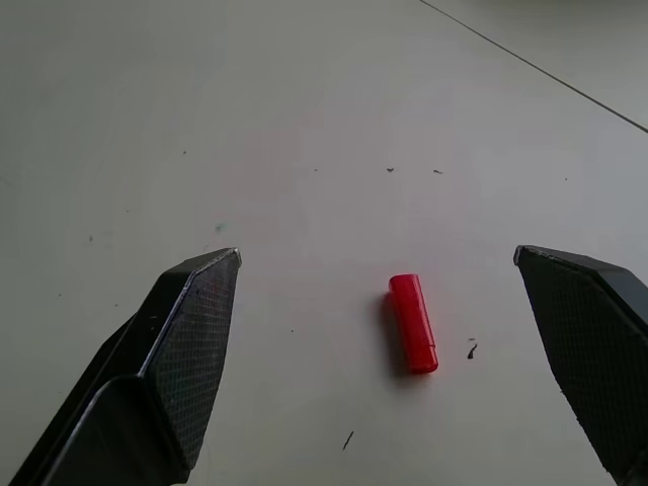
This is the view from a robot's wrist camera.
more distant of pixel (578, 372) / pixel (392, 180) - pixel (392, 180)
nearer the camera, pixel (645, 338) or pixel (375, 384) - pixel (645, 338)
pixel (522, 255) distance from lens - 4 in
